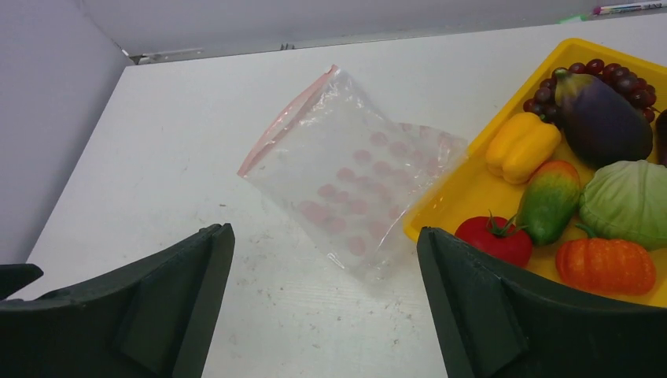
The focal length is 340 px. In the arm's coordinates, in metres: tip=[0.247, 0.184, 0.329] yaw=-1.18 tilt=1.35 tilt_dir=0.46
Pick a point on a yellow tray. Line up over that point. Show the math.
Yellow tray: at (469, 193)
Going straight down, the gripper lands at: (397, 314)
Error right in the picture: about 0.112 m
Error up in the picture: about 0.156 m
Picture right, in the arm's axes = (cos(yaw), sin(yaw)) = (cos(-1.18), sin(-1.18)) = (0.381, -0.925)
Picture up, in the arm's axes = (-sin(yaw), cos(yaw)) = (0.925, 0.381)
Move = error right * picture right + error up * picture up = 0.112 * (0.381, -0.925) + 0.156 * (0.925, 0.381) = (0.187, -0.044) m
Goal = tip + move = (0.247, 0.184) + (0.187, -0.044) = (0.434, 0.140) m
Length of the move = sqrt(0.187^2 + (-0.044)^2) = 0.192 m
Lined up before the move (within 0.02 m)? 0.192 >= 0.02, so no
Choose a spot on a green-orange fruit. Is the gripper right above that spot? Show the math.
Green-orange fruit: at (550, 200)
Going straight down, the gripper lands at: (397, 314)
Error right in the picture: about 0.188 m
Error up in the picture: about 0.111 m
Picture right, in the arm's axes = (cos(yaw), sin(yaw)) = (cos(-1.18), sin(-1.18)) = (0.381, -0.925)
Picture up, in the arm's axes = (-sin(yaw), cos(yaw)) = (0.925, 0.381)
Move = error right * picture right + error up * picture up = 0.188 * (0.381, -0.925) + 0.111 * (0.925, 0.381) = (0.174, -0.132) m
Goal = tip + move = (0.247, 0.184) + (0.174, -0.132) = (0.421, 0.052) m
Length of the move = sqrt(0.174^2 + (-0.132)^2) = 0.218 m
Lined up (within 0.02 m)? 0.218 >= 0.02, so no
